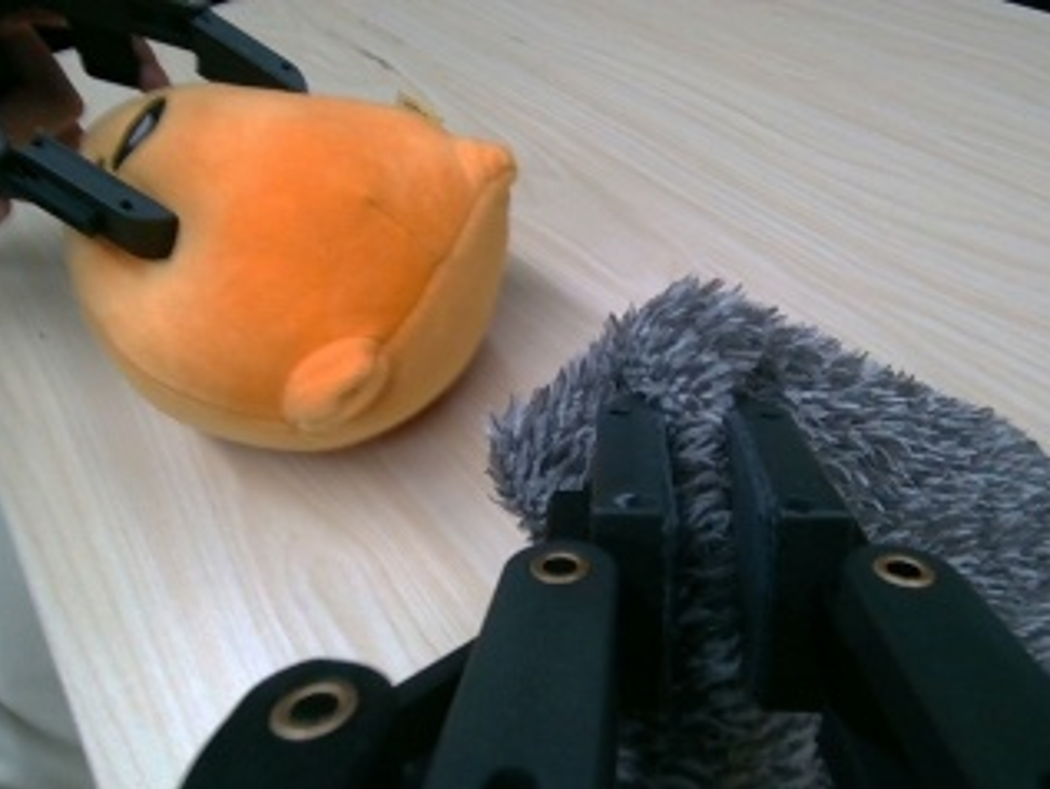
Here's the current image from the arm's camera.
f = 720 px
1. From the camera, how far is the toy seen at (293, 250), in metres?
It's about 0.200 metres away.
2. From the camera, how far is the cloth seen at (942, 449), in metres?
It's about 0.116 metres away.
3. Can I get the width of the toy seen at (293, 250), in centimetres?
Approximately 13.3 centimetres.
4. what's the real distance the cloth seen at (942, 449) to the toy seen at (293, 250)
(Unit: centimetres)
My estimate is 17.2 centimetres.
